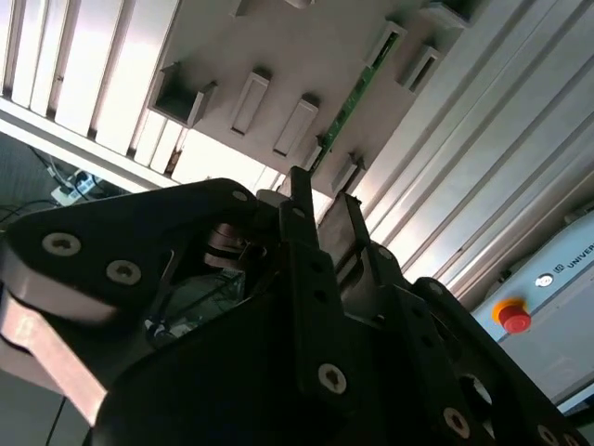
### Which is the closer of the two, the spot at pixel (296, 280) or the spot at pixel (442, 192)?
spot at pixel (296, 280)

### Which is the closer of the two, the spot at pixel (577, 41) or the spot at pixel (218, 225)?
spot at pixel (218, 225)

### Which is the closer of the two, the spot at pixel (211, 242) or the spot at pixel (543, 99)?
spot at pixel (211, 242)

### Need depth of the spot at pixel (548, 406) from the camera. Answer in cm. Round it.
9

